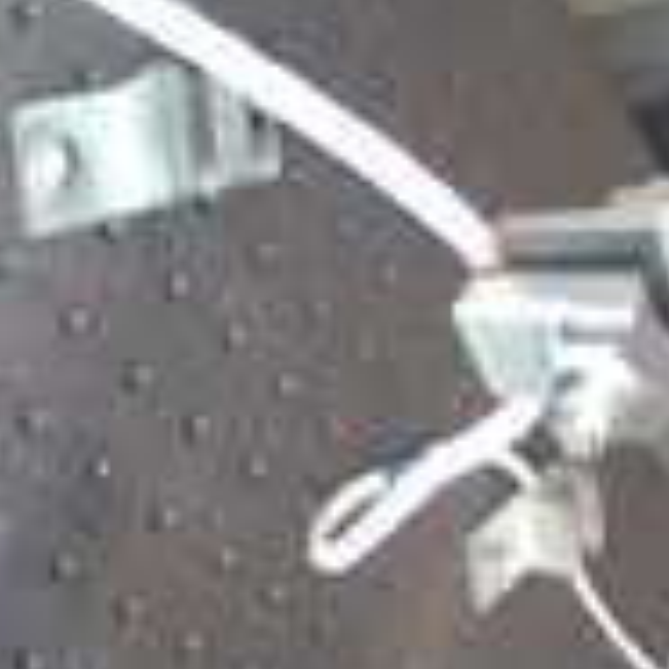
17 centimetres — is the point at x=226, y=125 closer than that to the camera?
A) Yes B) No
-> B) No
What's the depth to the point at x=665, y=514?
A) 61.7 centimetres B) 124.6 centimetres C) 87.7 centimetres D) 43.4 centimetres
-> D) 43.4 centimetres
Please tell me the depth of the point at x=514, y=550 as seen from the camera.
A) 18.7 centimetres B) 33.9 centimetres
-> B) 33.9 centimetres
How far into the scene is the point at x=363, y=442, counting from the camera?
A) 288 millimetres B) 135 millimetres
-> A) 288 millimetres
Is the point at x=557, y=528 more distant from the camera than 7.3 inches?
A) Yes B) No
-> A) Yes
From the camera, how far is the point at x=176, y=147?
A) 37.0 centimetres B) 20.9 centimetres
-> B) 20.9 centimetres
